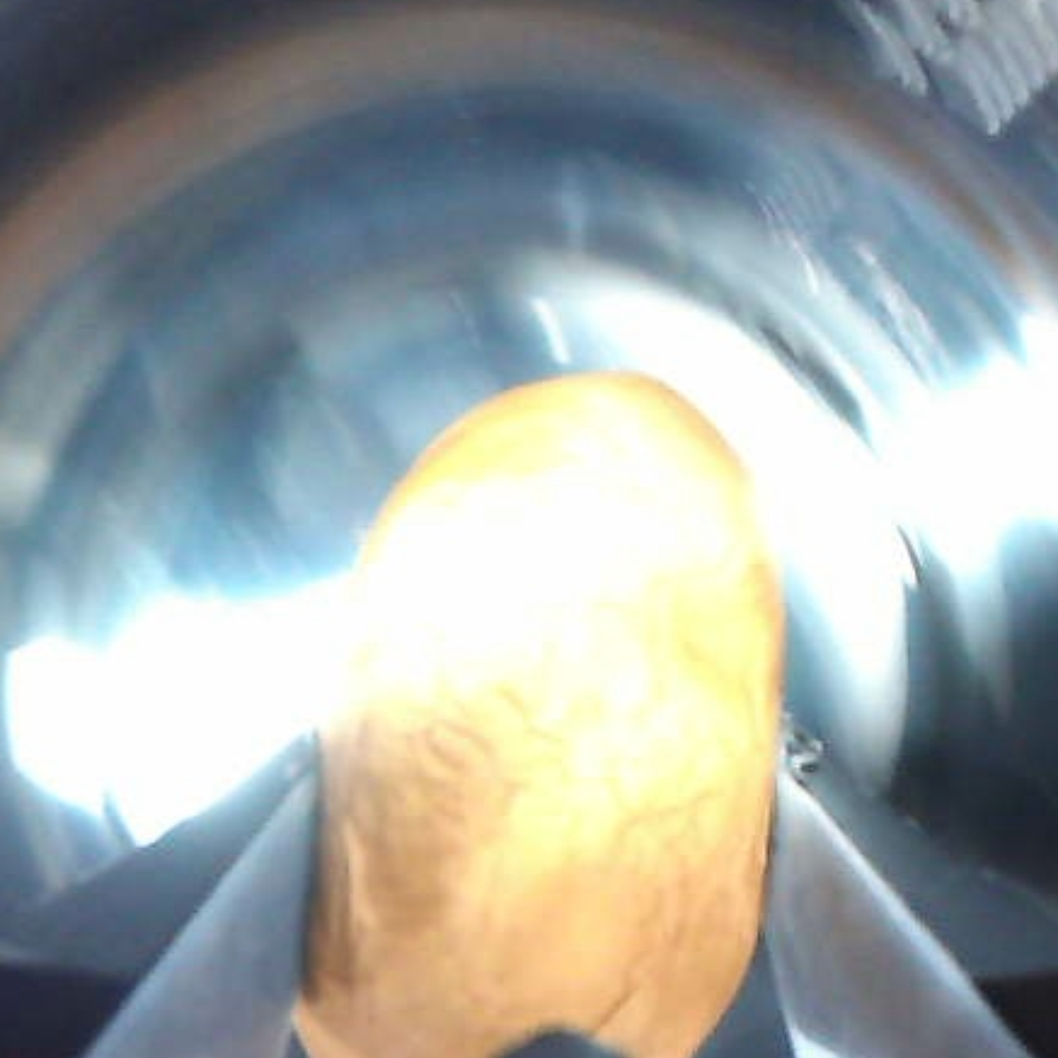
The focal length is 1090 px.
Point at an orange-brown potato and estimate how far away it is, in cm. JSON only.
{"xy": [553, 737], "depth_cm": 10.1}
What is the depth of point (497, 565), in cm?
10.5
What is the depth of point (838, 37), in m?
0.14
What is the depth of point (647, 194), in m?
0.17
